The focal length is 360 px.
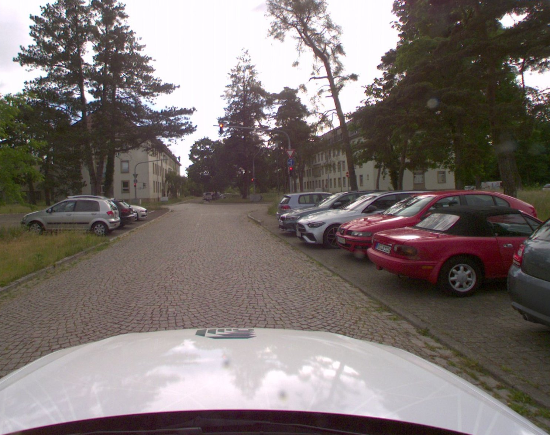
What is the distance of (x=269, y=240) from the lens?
11936 mm

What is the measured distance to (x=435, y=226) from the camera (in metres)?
6.83

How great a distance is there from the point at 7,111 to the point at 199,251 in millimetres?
7926

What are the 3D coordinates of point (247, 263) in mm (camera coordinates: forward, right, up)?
(7788, -649, -962)

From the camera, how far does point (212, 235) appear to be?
42.1ft

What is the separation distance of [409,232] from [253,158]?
5106 centimetres

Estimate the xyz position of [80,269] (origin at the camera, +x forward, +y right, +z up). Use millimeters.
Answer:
(7262, -4210, -1115)

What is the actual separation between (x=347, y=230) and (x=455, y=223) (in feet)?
8.93

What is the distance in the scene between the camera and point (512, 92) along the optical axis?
15.9 meters

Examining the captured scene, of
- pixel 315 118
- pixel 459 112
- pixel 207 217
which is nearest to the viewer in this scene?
pixel 459 112

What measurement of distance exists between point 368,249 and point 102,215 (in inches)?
420

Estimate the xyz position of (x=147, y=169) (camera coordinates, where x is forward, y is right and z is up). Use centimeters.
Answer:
(5963, -2252, 822)

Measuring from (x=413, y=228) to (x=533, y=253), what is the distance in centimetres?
247

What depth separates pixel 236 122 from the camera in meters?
54.6

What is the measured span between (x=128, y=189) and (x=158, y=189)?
966 centimetres

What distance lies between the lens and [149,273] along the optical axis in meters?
6.80

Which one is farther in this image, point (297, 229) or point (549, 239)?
point (297, 229)

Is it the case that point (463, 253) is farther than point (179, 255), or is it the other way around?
point (179, 255)

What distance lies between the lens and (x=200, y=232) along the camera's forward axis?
13779 mm

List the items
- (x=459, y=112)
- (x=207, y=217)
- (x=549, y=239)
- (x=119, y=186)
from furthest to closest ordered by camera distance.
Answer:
(x=119, y=186) → (x=207, y=217) → (x=459, y=112) → (x=549, y=239)

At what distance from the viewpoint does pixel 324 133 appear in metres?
36.2

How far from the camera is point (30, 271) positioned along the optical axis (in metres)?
6.85

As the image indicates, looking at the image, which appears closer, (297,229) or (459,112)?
(297,229)
